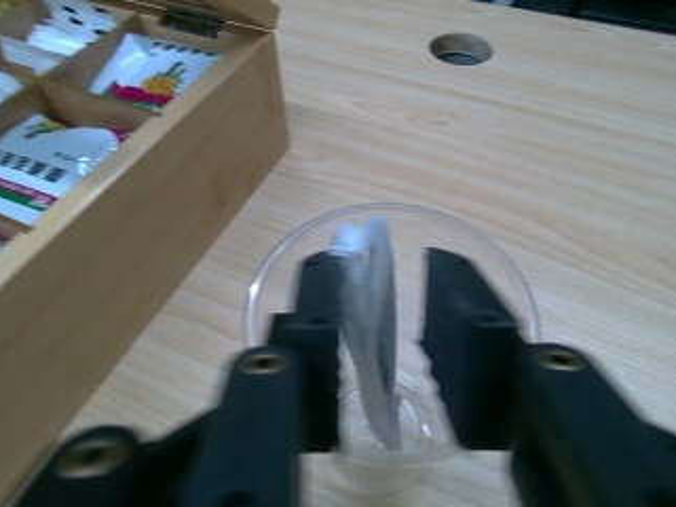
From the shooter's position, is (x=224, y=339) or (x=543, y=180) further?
(x=543, y=180)

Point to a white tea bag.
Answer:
(368, 307)

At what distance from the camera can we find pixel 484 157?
28.1cm

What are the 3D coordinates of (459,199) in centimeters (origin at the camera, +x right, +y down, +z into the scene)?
(6.9, -3.1, 26.0)

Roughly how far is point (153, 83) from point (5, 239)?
97mm

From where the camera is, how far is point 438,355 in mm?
92

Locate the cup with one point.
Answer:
[408, 237]

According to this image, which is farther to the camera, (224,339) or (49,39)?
(49,39)

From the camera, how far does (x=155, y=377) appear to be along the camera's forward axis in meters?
0.20

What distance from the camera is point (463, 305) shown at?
81 mm

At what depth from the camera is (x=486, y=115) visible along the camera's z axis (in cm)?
30.7

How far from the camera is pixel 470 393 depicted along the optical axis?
78mm

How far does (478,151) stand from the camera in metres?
0.28

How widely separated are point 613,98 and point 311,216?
232mm

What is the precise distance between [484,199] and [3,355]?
0.23 meters

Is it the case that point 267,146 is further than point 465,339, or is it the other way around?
point 267,146

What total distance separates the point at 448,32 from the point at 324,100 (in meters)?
0.14

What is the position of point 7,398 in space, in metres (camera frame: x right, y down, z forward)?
(-0.113, 0.050, 0.158)

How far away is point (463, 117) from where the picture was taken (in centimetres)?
30.6
